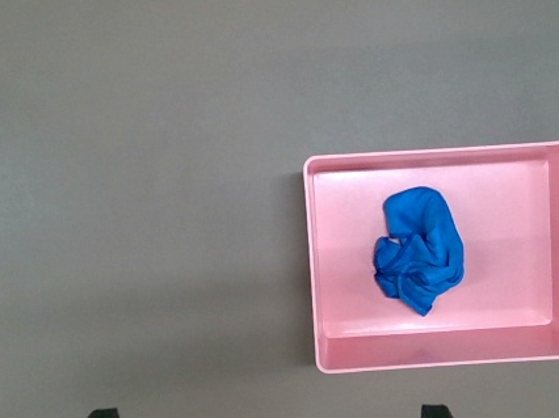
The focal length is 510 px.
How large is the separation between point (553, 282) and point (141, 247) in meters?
0.532

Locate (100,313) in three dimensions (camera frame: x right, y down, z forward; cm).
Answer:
(-23.4, 13.8, 67.1)

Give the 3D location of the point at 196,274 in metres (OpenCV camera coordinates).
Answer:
(-0.107, 0.085, 0.660)

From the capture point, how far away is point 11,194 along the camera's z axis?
674 millimetres

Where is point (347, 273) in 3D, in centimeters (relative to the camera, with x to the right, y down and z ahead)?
(8.7, 8.3, 64.7)

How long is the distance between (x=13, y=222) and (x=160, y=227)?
19.3 centimetres

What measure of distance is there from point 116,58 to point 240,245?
0.934 feet

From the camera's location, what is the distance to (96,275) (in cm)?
66.9

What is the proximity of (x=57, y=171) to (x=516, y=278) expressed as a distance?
1.989 ft

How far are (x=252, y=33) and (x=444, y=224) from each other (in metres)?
0.335

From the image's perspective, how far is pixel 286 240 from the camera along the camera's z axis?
0.652 metres

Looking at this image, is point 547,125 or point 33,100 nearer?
point 547,125

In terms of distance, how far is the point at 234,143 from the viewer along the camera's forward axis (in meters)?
0.652

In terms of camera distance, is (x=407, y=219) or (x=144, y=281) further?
(x=144, y=281)

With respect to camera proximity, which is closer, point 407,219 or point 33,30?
point 407,219

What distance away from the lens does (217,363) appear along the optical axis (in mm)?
662

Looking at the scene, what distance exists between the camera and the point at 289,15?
642mm

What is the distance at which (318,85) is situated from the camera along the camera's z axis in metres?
0.643

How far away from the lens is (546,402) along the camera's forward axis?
2.083 feet

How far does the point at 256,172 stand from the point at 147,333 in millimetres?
255

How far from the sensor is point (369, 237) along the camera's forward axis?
64.3 cm
